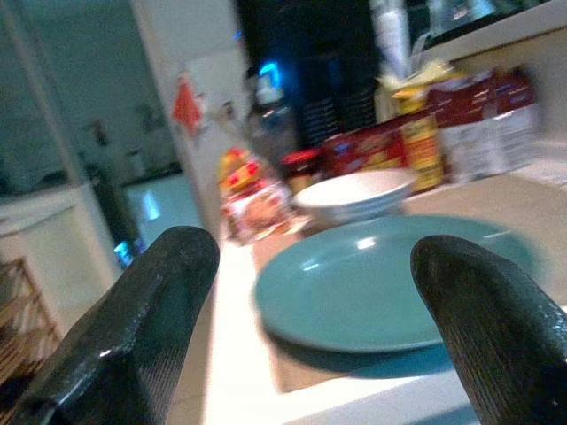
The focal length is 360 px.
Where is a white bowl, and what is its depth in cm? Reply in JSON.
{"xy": [355, 190], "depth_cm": 52.6}
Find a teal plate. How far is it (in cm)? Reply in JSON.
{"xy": [337, 292], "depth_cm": 33.6}
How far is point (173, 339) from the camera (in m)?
0.073
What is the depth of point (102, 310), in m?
0.063
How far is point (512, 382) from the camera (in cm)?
6.4
